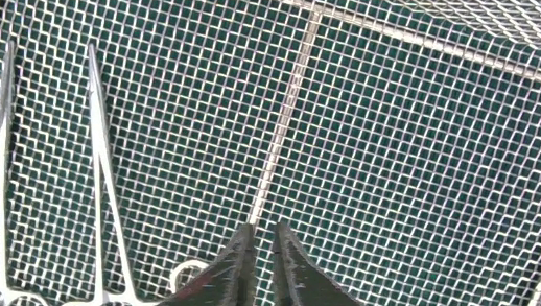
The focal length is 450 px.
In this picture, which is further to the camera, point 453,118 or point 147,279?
point 147,279

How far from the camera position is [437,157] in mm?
224

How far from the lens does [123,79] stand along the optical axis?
0.752 ft

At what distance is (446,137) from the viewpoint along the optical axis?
22.0 centimetres

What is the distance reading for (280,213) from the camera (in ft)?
0.76

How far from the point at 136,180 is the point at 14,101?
2.93 inches

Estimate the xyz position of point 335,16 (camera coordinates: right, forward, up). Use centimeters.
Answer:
(3.1, 21.8, 6.5)

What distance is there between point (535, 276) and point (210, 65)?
19.8 cm

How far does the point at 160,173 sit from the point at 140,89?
4.4 cm

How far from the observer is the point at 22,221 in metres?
0.24

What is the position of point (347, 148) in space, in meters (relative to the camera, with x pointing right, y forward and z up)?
(0.039, 0.227, 0.002)

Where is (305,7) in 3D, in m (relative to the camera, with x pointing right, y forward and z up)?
(0.017, 0.219, 0.069)

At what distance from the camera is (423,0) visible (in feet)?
0.66

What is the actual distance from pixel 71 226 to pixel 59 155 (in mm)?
38

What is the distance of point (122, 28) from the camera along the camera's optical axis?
226 millimetres

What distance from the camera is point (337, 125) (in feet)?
0.74

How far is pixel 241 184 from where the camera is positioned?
9.07 inches

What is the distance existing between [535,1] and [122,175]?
0.652 ft
